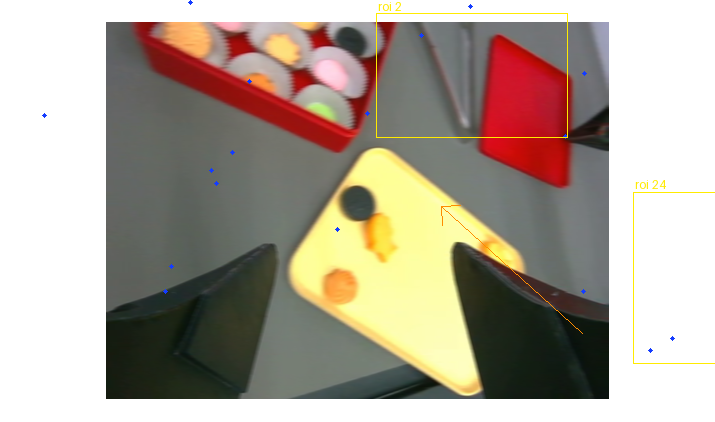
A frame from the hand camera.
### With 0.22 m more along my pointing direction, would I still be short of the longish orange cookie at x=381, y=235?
no

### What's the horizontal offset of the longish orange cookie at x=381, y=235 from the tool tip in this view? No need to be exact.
right by 0.02 m

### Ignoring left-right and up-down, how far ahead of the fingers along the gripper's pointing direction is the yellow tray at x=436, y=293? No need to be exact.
about 0.10 m

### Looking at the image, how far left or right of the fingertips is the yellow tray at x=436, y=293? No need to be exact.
right by 0.10 m

